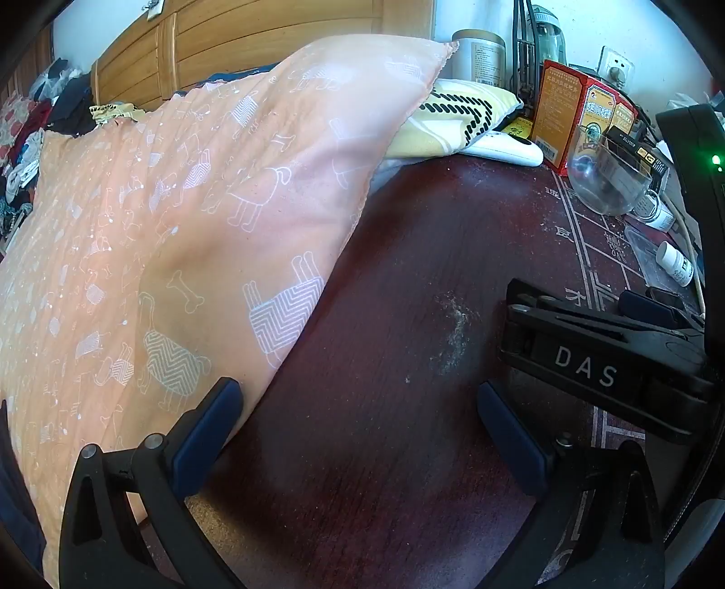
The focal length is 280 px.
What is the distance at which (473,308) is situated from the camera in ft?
0.46

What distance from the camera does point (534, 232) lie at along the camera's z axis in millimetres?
180

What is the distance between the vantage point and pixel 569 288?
15.0 cm

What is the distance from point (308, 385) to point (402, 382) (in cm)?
4.1

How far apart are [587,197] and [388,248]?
0.806ft

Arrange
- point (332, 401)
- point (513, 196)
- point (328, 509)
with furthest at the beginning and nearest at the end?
point (513, 196) > point (332, 401) > point (328, 509)

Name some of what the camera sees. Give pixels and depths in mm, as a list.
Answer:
- white remote (507,151): 226 mm

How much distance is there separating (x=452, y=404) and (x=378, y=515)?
5.8cm

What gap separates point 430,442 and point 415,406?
0.056ft

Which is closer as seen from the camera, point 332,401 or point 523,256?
point 332,401

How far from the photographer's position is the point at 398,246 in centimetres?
16.5

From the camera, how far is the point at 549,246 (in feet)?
0.56

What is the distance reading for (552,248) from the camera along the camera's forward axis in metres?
0.17

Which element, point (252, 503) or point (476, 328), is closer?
point (252, 503)

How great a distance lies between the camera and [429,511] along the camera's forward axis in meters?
0.09

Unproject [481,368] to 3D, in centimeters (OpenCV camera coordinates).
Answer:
(5.7, 3.1, 12.3)

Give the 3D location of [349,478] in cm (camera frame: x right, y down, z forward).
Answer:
(-0.5, 7.0, 9.5)

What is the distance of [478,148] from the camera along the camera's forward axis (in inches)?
8.98
